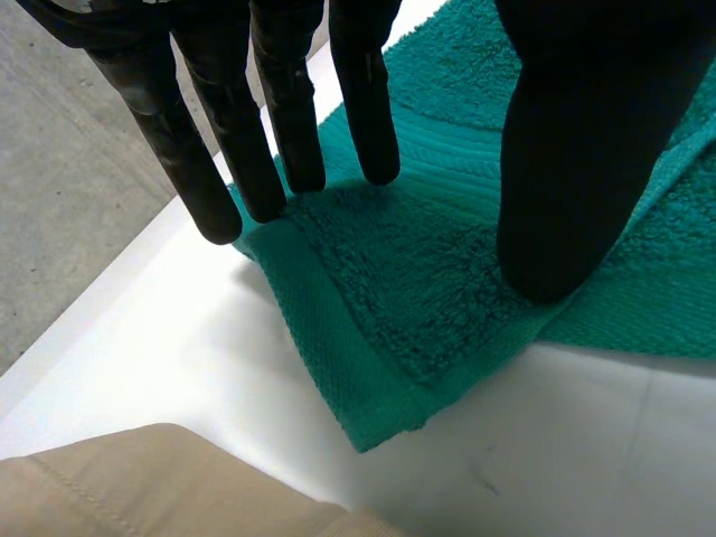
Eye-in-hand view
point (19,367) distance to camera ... 427mm
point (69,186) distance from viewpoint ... 479mm
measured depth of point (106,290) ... 435mm
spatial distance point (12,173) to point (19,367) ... 197mm
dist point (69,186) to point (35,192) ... 33mm
